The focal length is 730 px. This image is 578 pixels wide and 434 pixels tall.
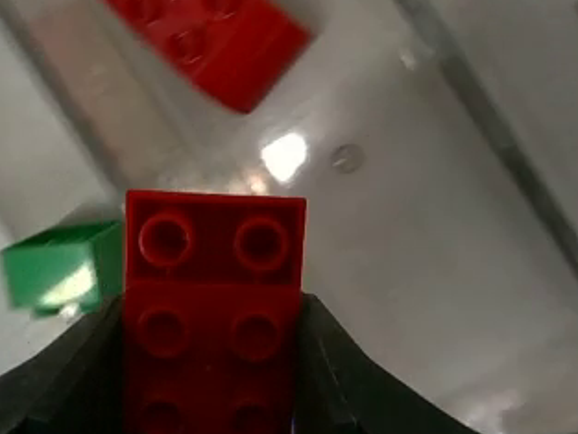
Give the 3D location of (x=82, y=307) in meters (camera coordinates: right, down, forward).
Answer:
(-0.061, 0.027, 0.211)

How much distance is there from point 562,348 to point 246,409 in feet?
0.409

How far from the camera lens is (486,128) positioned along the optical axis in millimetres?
212

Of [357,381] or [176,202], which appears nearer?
[357,381]

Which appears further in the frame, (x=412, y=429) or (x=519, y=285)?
(x=519, y=285)

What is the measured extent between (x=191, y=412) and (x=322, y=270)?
0.104 meters

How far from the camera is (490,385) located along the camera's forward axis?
0.227m

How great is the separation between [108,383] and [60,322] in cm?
14.7

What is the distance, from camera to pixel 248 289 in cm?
13.1

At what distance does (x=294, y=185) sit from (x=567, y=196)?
79 millimetres

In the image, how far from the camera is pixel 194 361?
0.132 m

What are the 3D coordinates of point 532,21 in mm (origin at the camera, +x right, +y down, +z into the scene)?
(67, -54, 204)

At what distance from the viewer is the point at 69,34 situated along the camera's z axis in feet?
0.758

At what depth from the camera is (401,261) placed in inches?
8.84

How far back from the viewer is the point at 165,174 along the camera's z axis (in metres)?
0.234

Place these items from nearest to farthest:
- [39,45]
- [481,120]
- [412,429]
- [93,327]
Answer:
[412,429] < [93,327] < [481,120] < [39,45]

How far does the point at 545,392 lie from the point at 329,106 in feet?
0.356

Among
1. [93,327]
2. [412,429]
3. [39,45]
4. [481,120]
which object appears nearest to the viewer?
[412,429]

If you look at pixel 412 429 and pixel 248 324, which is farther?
pixel 248 324

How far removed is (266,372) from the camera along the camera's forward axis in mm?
133

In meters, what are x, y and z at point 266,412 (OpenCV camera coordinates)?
(-0.004, 0.035, 0.131)

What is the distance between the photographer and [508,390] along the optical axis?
0.743 ft

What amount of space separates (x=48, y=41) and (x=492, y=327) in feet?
0.548
